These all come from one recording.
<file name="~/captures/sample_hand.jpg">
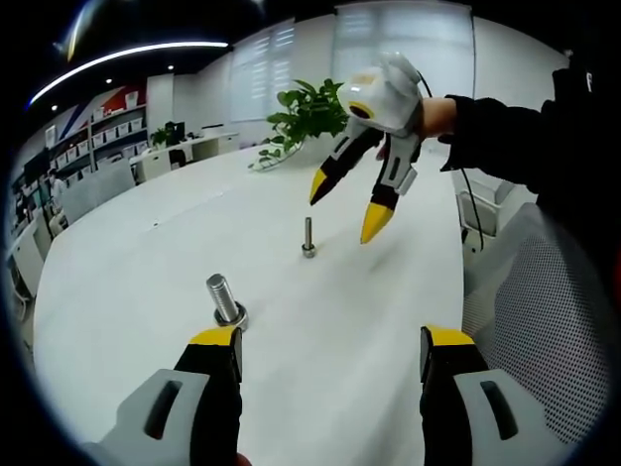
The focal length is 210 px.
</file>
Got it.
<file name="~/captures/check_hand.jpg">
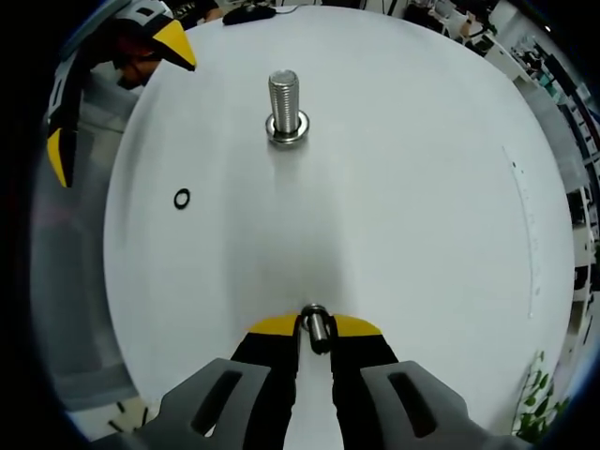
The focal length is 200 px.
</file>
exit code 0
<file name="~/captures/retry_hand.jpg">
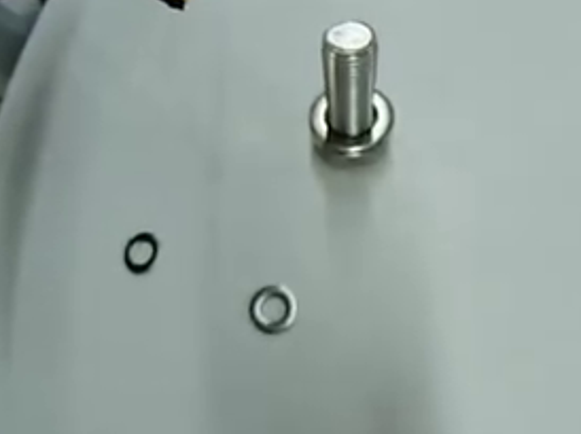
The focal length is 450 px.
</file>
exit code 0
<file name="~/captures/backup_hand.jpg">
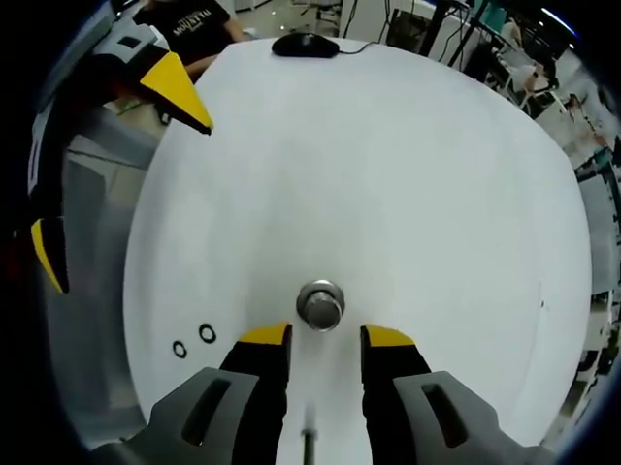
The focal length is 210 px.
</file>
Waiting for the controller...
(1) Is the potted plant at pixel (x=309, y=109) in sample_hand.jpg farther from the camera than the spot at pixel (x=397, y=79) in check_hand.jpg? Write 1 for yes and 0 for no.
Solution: 1
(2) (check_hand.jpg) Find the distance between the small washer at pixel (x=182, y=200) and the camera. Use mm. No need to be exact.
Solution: 148
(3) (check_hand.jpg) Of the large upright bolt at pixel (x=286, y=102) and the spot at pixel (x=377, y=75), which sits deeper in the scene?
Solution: spot at pixel (x=377, y=75)
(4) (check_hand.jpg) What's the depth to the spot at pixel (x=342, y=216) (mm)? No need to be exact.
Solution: 149
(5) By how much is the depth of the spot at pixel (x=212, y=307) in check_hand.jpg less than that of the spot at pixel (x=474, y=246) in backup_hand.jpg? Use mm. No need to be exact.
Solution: 41
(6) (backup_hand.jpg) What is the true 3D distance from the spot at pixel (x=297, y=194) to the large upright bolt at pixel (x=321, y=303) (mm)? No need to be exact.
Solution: 111
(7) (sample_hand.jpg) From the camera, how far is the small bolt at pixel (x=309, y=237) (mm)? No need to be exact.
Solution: 288
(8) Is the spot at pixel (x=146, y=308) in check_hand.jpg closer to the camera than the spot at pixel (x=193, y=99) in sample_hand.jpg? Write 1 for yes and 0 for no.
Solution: 1
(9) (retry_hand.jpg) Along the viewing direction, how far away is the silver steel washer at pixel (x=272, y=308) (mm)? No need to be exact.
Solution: 178
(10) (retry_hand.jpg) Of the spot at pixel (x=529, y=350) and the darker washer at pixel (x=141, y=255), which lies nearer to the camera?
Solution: spot at pixel (x=529, y=350)
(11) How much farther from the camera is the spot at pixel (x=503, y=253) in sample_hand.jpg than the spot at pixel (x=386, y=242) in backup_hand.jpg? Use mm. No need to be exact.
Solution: 28
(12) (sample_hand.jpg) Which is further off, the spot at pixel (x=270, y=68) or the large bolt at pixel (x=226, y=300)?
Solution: spot at pixel (x=270, y=68)
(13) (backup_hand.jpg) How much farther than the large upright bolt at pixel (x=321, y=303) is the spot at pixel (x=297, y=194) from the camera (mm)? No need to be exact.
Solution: 82
